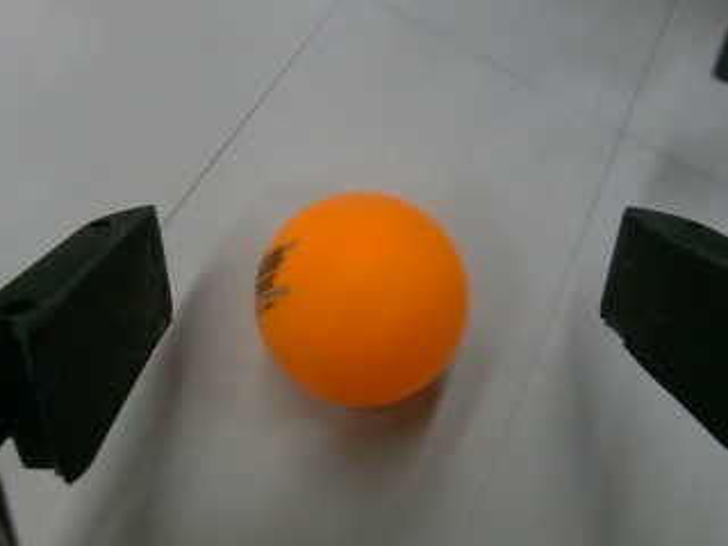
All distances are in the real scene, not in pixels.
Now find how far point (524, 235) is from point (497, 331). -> 1.1 inches.
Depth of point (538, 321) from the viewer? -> 4.8 inches.
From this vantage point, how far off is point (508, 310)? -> 4.8 inches.
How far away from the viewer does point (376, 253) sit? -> 3.1 inches.
